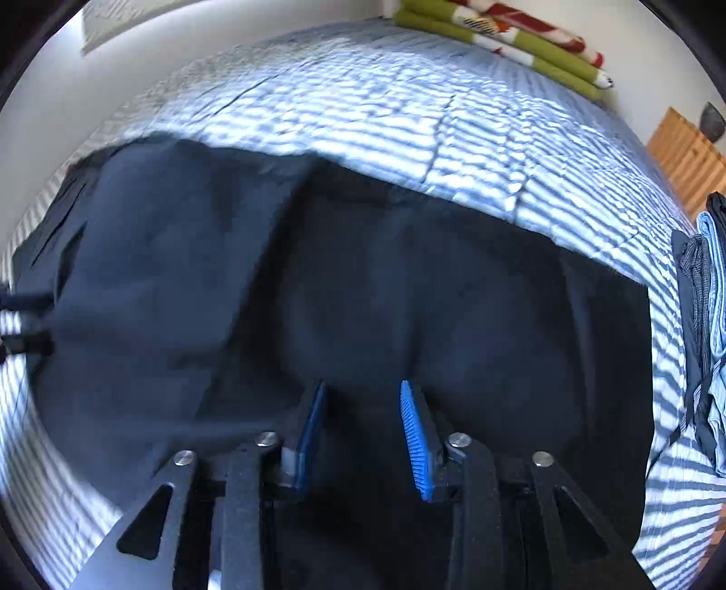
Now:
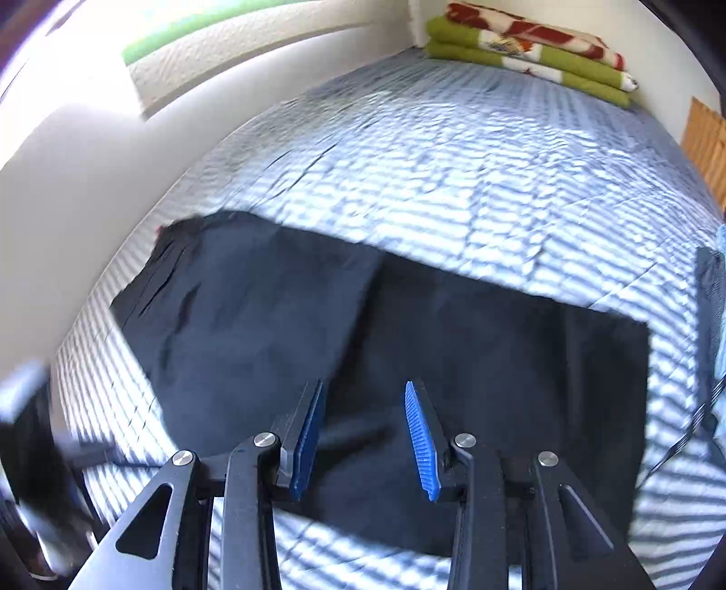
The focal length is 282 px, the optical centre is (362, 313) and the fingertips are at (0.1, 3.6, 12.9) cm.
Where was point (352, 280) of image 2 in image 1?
[270, 192]
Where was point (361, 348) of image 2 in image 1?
[282, 277]
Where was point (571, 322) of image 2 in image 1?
[570, 271]
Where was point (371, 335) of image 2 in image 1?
[298, 258]
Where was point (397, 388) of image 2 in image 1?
[343, 338]
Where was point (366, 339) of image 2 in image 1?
[290, 263]
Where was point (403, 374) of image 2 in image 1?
[351, 317]
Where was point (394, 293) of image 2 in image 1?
[331, 209]
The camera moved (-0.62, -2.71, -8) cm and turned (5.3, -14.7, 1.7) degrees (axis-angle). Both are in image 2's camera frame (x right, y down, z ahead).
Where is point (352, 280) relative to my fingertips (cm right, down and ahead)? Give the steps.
Match in image 1: (270, 192)
Lens distortion: too large to triangulate
Depth by eye ≈ 25.5 cm
Right of the camera = (x - centre x) × depth / focal length = (352 - 362) × 25.5 / 282 = -0.9 cm
Down from the camera = (y - centre y) × depth / focal length = (280 - 313) × 25.5 / 282 = -3.0 cm
Offset = (right, down, depth) - fingertips = (-0.9, -3.0, 25.5) - (0.1, 3.6, 12.9) = (-1.0, -6.6, 12.6) cm
Between the fingers? no
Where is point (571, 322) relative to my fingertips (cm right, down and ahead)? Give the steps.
Match in image 1: (570, 271)
Lens distortion: significant, but it mostly cancels in the depth
Corrected for the turn = (570, 271) rotated by (-5.3, 14.7, -1.7) degrees = (706, 281)
Parallax in x = 706 - 571 = 135 px
Pixels from centre = 706 - 362 = 344 px
Depth = (focal length × move right - pixels from centre × move ahead) / parallax = (282 × (-0.62) - 344 × (-8)) / 135 = (-174.84 - (-2752)) / 135 = 2577.16 / 135 = 19.1 cm
Right of the camera ≈ 17.7 cm
Down from the camera ≈ 0.8 cm
Offset = (right, down, depth) - fingertips = (17.7, 0.8, 19.1) - (0.1, 3.6, 12.9) = (17.6, -2.8, 6.2) cm
Between the fingers? no
